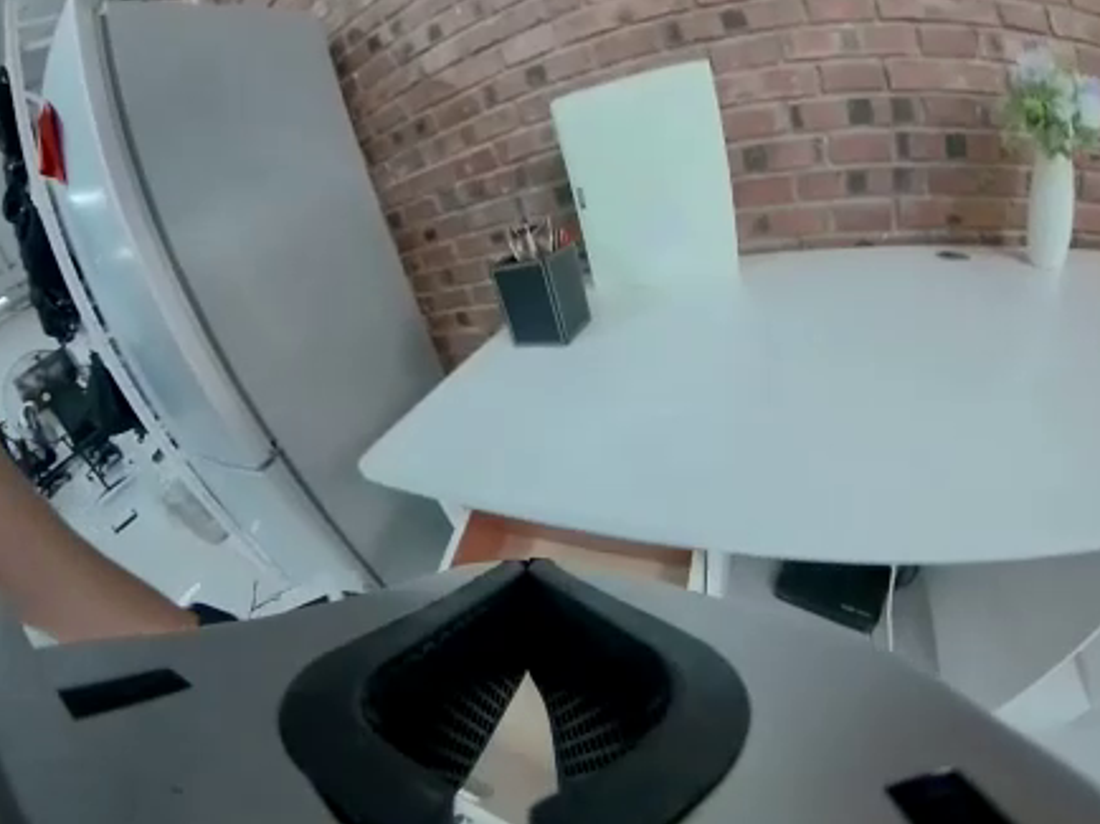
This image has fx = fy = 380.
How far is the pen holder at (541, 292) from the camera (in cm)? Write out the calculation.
Real size: about 10.7 cm
Edges: (535, 262), (555, 344)
Size in the image = sqrt((555 - 535)^2 + (344 - 262)^2) = 84 px
Distance = focal length * real size / size in the image = 380 * 10.7 / 84 = 48.4 cm
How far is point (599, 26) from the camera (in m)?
0.53
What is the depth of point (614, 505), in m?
0.25
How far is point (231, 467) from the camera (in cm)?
60.6
